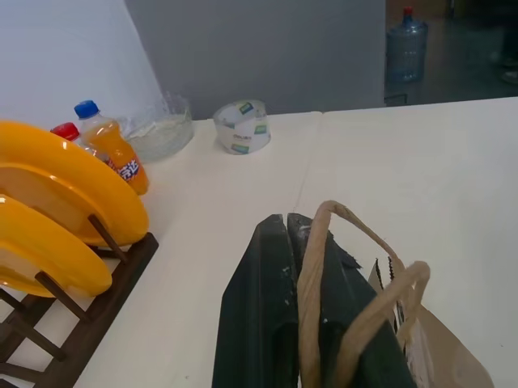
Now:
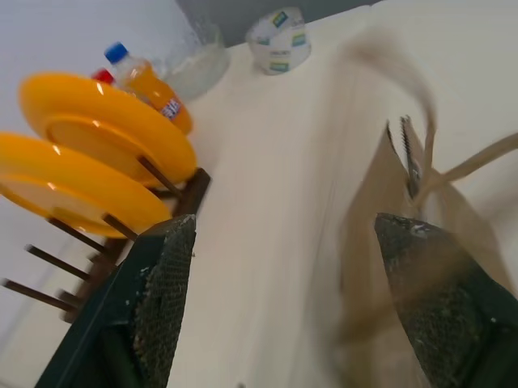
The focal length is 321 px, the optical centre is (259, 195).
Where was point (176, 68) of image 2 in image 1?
[141, 129]
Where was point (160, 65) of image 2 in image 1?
[126, 123]
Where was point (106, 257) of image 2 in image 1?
[23, 317]
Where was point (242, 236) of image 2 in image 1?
[181, 309]
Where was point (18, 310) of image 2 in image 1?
out of view
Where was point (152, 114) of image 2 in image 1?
[113, 178]
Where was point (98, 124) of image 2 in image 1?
[55, 179]
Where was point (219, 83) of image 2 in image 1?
[181, 151]
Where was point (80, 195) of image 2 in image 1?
[18, 250]
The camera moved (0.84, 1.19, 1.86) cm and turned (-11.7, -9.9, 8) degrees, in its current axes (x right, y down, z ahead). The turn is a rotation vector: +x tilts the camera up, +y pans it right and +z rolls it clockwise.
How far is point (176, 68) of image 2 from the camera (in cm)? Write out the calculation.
Same point in image 1: (141, 129)
Lens distortion: small
With the camera's turn undone = (141, 129) rotated by (11.7, 9.9, -8) degrees = (183, 76)
Shift in y = 76 − 68 = 8 px, too small to triangulate
Depth by eye ≈ 61.3 cm
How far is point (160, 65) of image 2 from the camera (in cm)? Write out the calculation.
Same point in image 1: (126, 123)
Lens distortion: small
With the camera's turn undone = (126, 123) rotated by (11.7, 9.9, -8) degrees = (168, 73)
Shift in x = 168 − 160 = 8 px, too small to triangulate
Depth by eye ≈ 61.4 cm
